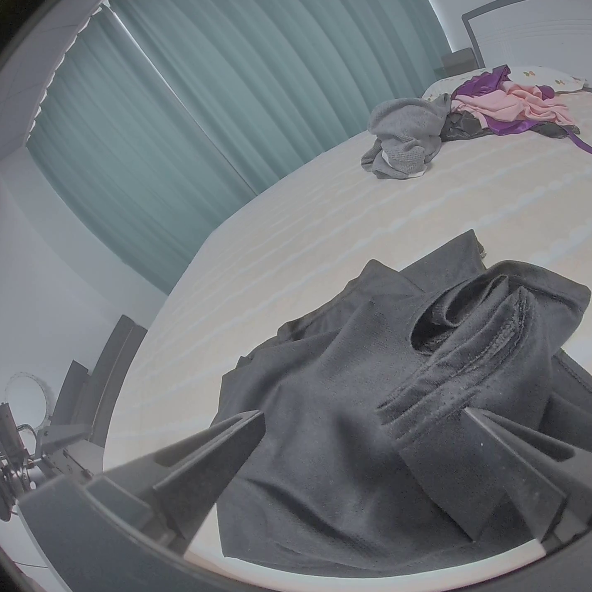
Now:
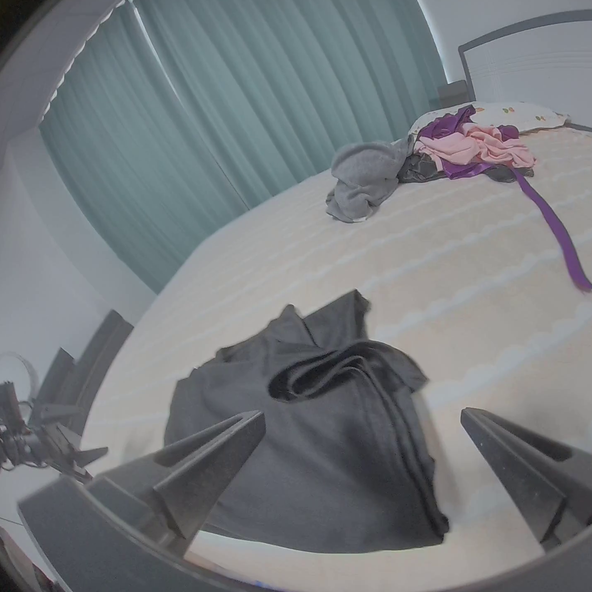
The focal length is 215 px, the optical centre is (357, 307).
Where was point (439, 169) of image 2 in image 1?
[484, 126]
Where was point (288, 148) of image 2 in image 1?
[293, 129]
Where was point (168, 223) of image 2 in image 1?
[173, 220]
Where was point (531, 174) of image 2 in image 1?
[578, 132]
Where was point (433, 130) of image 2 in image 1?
[473, 88]
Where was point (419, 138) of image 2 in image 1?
[456, 97]
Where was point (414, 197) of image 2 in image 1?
[469, 151]
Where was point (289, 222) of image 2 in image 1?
[319, 192]
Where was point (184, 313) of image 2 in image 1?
[210, 300]
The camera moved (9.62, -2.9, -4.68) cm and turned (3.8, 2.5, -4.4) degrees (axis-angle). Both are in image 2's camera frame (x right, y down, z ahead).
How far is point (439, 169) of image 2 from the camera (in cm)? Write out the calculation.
In image 1: (484, 126)
Lens distortion: too large to triangulate
Depth ≈ 40.7 cm
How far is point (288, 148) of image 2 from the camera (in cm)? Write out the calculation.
In image 1: (293, 129)
Lens distortion: too large to triangulate
Depth ≈ 125.0 cm
